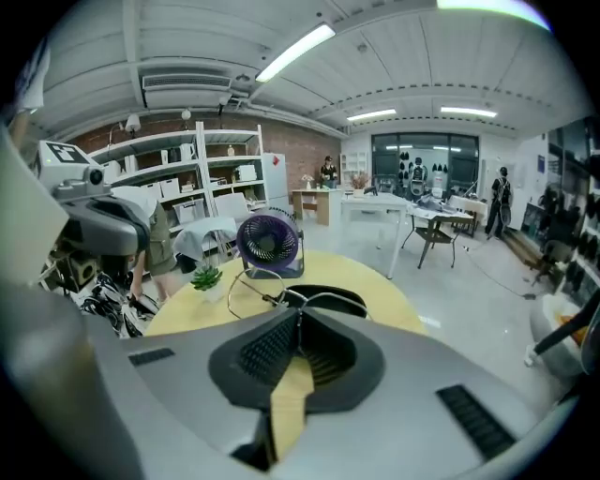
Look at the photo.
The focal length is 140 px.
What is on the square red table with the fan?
The table is round and yellow; it also holds a small green plant.
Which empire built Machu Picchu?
Machu Picchu was built by the Inca Empire.
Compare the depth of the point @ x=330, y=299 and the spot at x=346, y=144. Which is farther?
the spot at x=346, y=144
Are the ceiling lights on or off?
The ceiling lights are on.
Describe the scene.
A wide fisheye view shows a bright workshop-like room with a grey gripper in the foreground. A round yellow table holds a purple fan and a small green plant, with white shelves against a brick wall to the left. Further back there are white tables, a chair and a few people.
